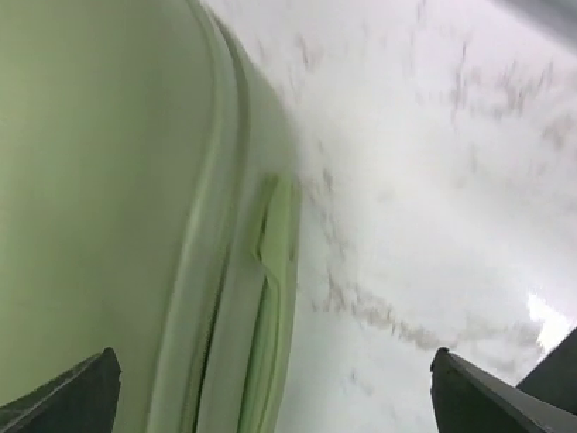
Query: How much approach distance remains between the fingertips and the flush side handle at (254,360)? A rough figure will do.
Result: 4 inches.
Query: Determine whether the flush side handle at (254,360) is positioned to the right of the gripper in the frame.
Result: No.
